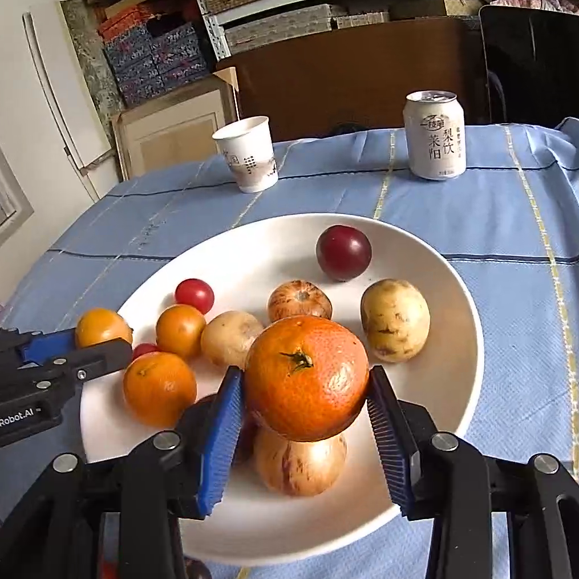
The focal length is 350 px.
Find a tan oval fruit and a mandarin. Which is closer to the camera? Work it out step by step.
Tan oval fruit: pixel (395, 310), depth ≈ 17.6 cm
Mandarin: pixel (306, 367), depth ≈ 10.6 cm
Depths: 10.6 < 17.6
Closer to the camera: mandarin
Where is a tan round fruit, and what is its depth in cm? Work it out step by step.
Position in the image: (227, 339)
Edge pixels: (216, 364), (242, 311)
Size in the image = √((242 − 216)² + (364 − 311)²) = 59 px
Real size ≈ 3.6 cm
Distance = focal length × real size / size in the image = 350 × 3.6 / 59 = 21.4 cm
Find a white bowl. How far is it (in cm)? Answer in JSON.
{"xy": [255, 526], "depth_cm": 13.8}
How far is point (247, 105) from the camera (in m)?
1.164
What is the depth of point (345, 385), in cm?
10.6
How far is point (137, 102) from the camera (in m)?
1.341
